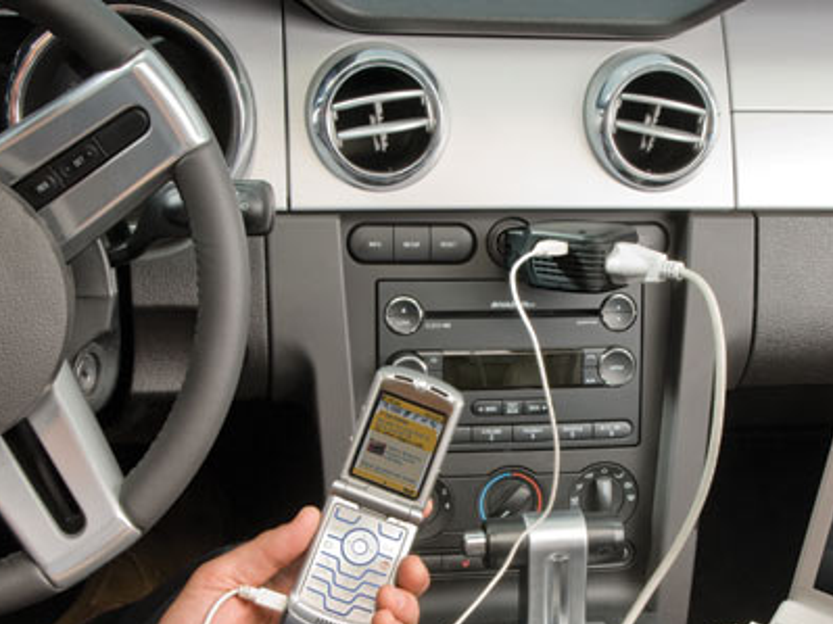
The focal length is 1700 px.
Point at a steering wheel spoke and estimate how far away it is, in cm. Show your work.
Pixel: (97, 149)
Endpoints: (21, 195), (188, 97)
Size in the image = sqrt((188 - 21)^2 + (195 - 97)^2) = 194 px
Physical size ≈ 10.6 cm
Depth = focal length * physical size / size in the image = 1700 * 10.6 / 194 = 92.9 cm
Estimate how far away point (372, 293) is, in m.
1.183
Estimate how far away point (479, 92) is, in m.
1.148
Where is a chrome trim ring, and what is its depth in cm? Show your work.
Pixel: (328, 122)
Endpoints: (341, 51), (406, 184)
Size in the image = sqrt((406 - 341)^2 + (184 - 51)^2) = 148 px
Physical size ≈ 9.8 cm
Depth = focal length * physical size / size in the image = 1700 * 9.8 / 148 = 112.6 cm
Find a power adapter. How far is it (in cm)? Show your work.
Pixel: (577, 255)
Endpoints: (508, 253), (635, 243)
Size in the image = sqrt((635 - 508)^2 + (253 - 243)^2) = 127 px
Physical size ≈ 8.6 cm
Depth = focal length * physical size / size in the image = 1700 * 8.6 / 127 = 115.1 cm
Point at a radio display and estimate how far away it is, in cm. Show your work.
Pixel: (512, 370)
Endpoints: (441, 370), (583, 370)
Size in the image = 583 - 441 = 142 px
Physical size ≈ 10.1 cm
Depth = focal length * physical size / size in the image = 1700 * 10.1 / 142 = 120.9 cm
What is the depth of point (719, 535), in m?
1.572
